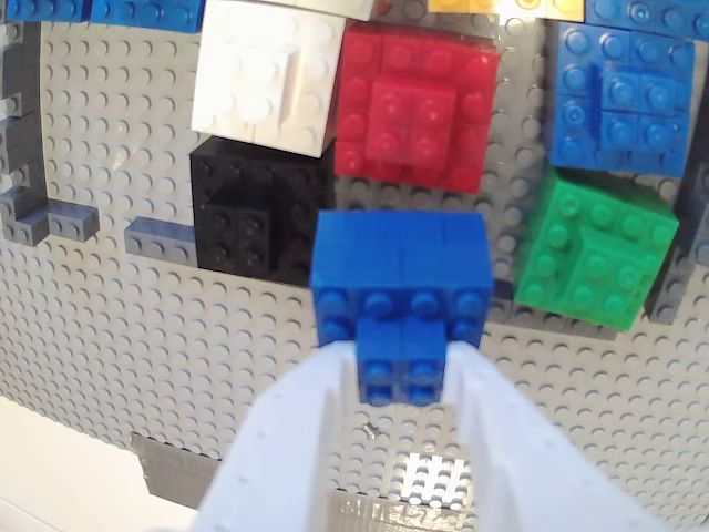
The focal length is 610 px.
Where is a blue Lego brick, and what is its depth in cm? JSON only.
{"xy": [401, 278], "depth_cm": 11.4}
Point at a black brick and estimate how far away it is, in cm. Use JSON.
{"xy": [249, 212], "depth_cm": 13.3}
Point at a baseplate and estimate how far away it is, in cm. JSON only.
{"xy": [134, 321], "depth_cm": 19.7}
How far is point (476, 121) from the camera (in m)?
0.13
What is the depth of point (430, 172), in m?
0.13
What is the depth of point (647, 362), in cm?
17.0
